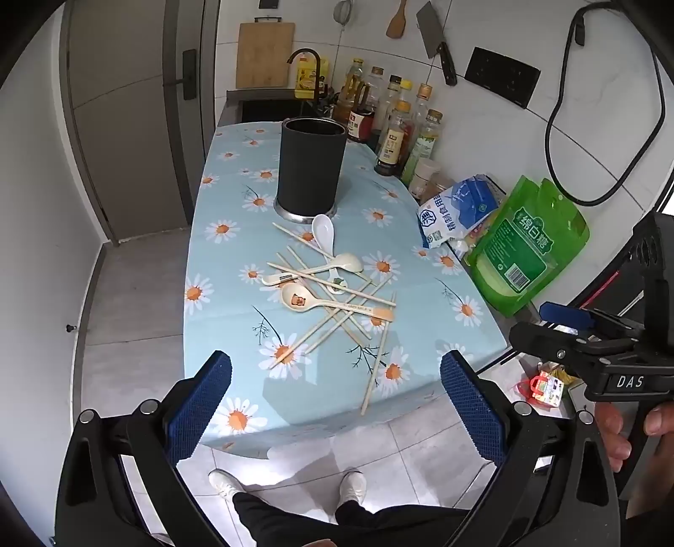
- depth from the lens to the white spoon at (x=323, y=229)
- 426 millimetres
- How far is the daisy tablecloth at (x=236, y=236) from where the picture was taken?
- 406 millimetres
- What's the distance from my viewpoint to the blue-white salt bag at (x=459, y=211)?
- 449 millimetres
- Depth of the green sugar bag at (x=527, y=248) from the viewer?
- 337 millimetres
